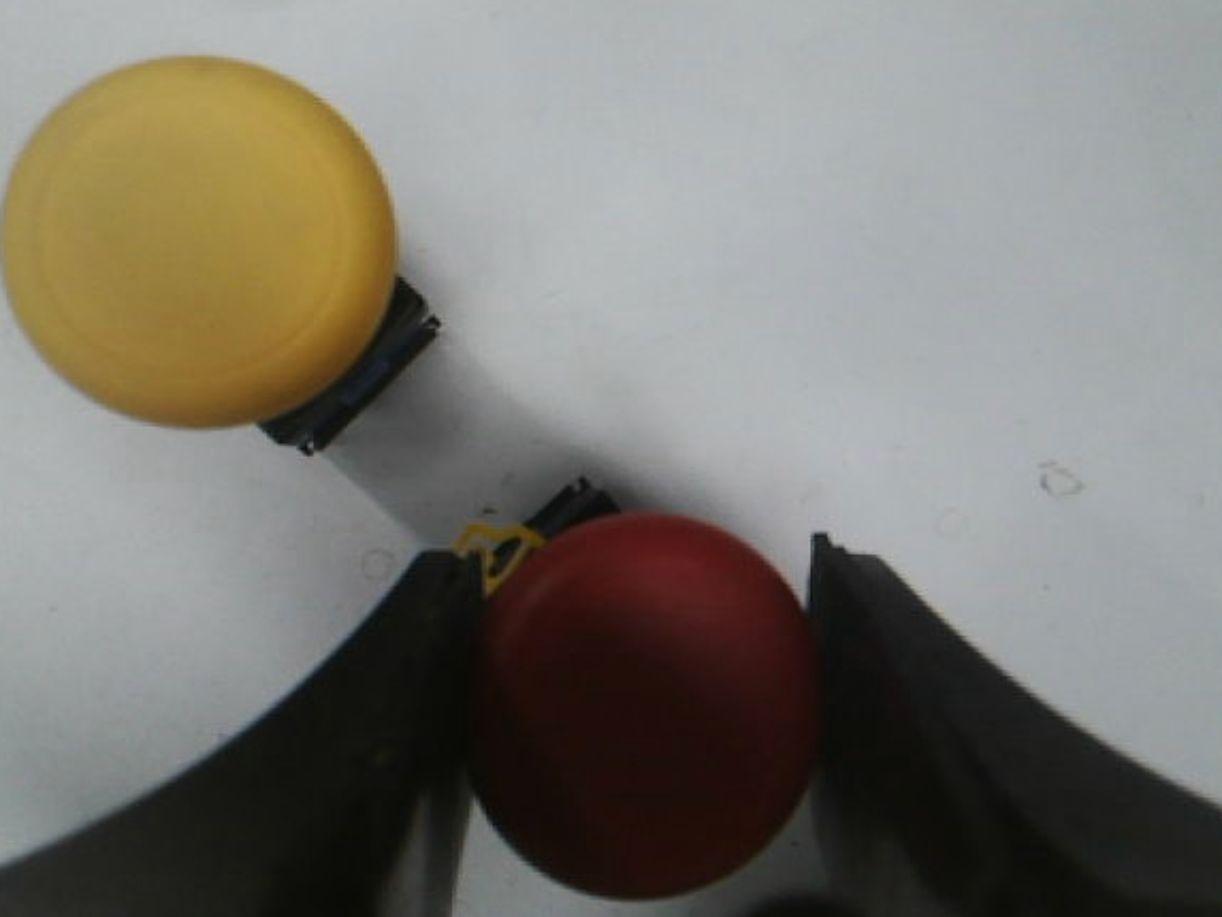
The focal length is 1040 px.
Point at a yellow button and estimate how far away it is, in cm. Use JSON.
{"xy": [199, 227], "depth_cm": 10.8}
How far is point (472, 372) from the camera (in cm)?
18.7
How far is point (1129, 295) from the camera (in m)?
0.210
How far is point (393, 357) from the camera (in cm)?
16.0
